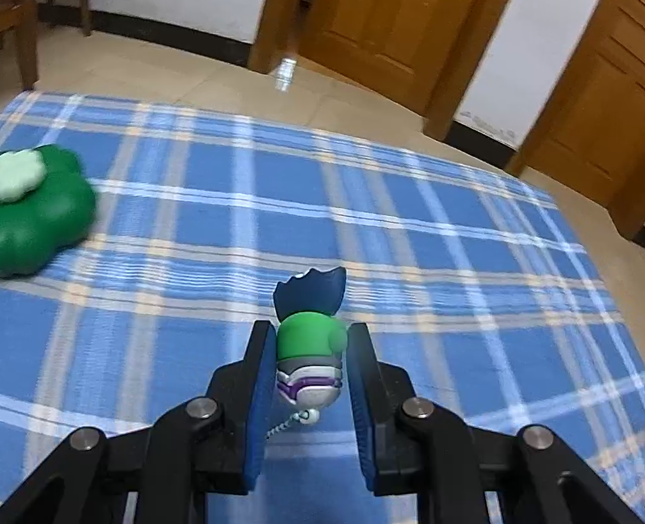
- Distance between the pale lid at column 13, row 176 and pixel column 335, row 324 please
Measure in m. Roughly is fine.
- approximately 0.18 m
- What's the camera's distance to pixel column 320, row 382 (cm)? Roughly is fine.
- approximately 11 cm
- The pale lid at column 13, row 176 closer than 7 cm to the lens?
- no
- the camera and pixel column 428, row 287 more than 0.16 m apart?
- yes
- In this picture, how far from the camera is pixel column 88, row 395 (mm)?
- approximately 141 mm
